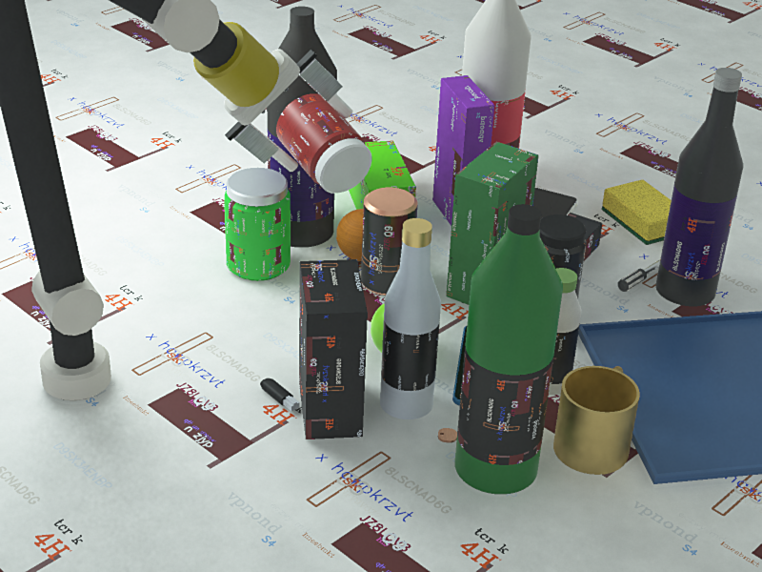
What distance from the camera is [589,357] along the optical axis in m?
1.567

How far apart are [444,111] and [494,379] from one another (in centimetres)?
57.4

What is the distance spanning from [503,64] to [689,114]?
1.621 ft

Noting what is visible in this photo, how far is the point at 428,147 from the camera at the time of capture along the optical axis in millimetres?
1991

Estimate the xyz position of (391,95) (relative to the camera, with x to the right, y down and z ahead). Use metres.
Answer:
(0.018, -0.305, 2.132)

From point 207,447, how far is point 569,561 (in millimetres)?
398

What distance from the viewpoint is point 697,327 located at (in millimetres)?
1622

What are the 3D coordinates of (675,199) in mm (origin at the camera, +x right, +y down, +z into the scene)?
(358, -105, 1611)

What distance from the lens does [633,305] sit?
166.1cm

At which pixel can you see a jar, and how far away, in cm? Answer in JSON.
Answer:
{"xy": [324, 143], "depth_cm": 146.2}

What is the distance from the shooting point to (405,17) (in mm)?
2402

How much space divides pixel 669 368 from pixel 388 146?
1.714ft

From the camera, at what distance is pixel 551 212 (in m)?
1.829

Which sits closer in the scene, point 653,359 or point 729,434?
point 729,434

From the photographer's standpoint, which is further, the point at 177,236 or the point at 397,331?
the point at 177,236

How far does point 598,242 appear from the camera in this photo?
1.769m

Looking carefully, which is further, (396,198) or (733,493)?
(396,198)

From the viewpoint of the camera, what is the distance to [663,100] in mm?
2155
